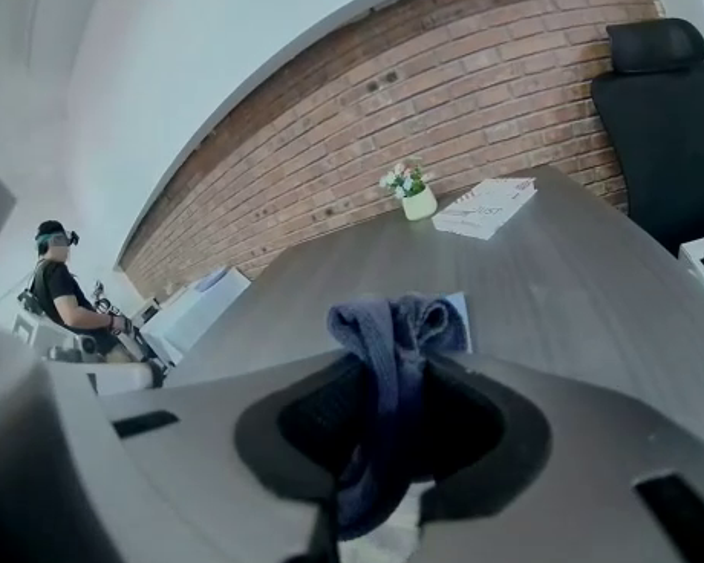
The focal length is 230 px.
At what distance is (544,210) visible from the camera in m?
0.382

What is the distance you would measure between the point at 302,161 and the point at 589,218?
37.49 inches

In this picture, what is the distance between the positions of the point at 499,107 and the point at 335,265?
0.720 m

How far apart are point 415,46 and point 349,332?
82.5cm

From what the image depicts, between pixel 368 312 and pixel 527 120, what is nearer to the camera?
pixel 368 312

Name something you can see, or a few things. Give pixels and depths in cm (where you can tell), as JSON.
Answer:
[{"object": "black office chair", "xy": [661, 133]}, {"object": "notebook", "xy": [459, 300], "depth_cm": 33.3}, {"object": "dark blue cloth", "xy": [387, 343], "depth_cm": 9.5}]

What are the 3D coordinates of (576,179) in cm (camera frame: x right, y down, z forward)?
(75.9, -31.9, 50.4)

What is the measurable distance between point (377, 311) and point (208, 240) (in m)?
1.675

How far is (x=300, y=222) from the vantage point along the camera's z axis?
3.459 ft

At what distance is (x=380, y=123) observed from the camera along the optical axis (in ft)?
2.148

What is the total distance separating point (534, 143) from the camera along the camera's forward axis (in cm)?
50.0

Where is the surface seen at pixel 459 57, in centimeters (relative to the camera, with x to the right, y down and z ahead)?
(29.8, -65.9, 43.0)

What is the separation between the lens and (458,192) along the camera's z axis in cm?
68.1

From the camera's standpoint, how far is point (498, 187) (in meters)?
0.502

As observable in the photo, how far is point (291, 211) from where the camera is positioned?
1.035 meters

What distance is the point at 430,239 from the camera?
0.544 meters

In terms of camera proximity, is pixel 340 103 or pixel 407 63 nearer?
pixel 407 63

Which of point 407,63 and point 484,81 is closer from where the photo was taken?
point 484,81
